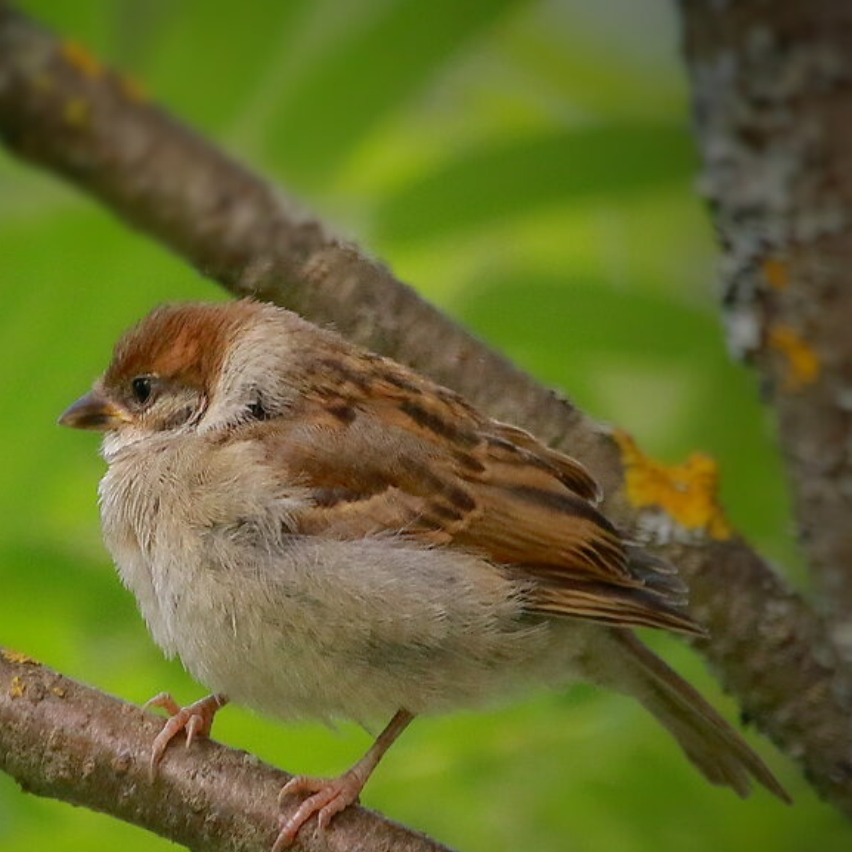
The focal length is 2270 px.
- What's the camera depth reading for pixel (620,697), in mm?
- 367 mm
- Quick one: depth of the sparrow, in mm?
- 351 mm
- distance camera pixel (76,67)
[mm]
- 330 mm
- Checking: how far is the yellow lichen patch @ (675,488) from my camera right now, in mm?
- 352 mm
